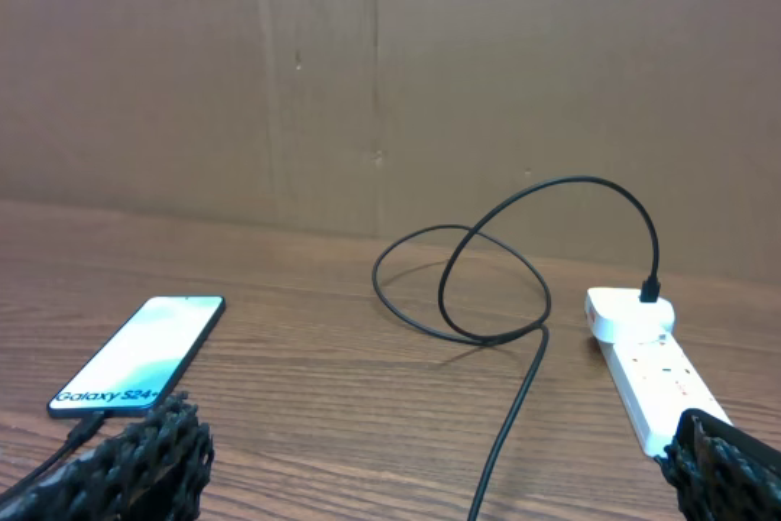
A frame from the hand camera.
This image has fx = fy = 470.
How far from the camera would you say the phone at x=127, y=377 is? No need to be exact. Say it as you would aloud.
fourteen inches
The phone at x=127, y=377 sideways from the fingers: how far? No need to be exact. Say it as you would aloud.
ten inches left
